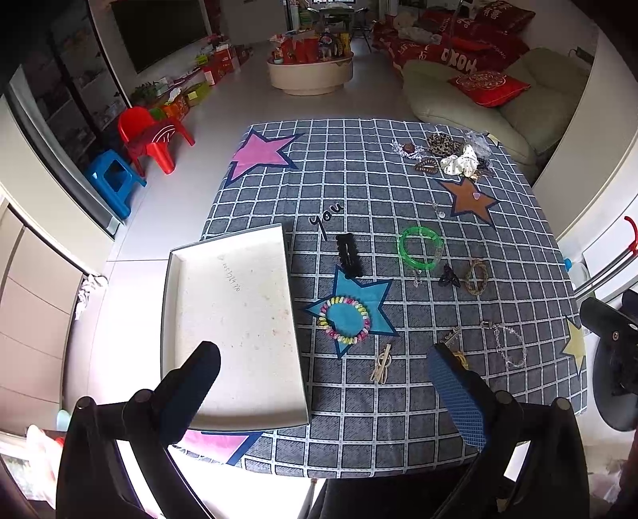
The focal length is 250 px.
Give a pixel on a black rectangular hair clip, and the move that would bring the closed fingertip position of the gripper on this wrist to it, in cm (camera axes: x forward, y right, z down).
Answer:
(349, 254), offset (25.2, 4.3, -6.3)

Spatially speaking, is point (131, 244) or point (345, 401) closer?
point (345, 401)

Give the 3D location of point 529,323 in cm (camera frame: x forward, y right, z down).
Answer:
(30.4, 35.7, 8.7)

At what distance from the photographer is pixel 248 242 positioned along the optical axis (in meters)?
0.40

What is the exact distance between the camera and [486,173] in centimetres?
46.2

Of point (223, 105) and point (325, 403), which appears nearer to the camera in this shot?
point (325, 403)

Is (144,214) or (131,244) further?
(144,214)

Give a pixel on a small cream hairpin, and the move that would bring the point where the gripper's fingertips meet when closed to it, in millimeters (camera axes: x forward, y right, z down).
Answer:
[381,365], offset (175, 79, 89)

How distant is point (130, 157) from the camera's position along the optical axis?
1.31 meters

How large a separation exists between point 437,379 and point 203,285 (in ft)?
1.23

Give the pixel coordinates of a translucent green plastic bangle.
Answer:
[422, 247]

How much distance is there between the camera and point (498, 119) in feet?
2.51

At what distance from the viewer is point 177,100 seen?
171.1 centimetres

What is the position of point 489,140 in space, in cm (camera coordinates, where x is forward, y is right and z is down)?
(53.1, 50.1, -39.6)

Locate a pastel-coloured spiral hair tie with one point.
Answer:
(345,318)

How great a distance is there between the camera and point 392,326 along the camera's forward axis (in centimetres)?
33.0

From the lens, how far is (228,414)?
0.28 meters

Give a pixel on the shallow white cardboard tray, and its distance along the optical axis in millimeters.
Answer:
(234, 304), 355 millimeters

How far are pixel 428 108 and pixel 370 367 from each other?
37.26 inches

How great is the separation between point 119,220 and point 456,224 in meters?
1.82

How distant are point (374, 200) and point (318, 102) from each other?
1829 mm

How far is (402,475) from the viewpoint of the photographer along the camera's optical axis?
23.3 centimetres
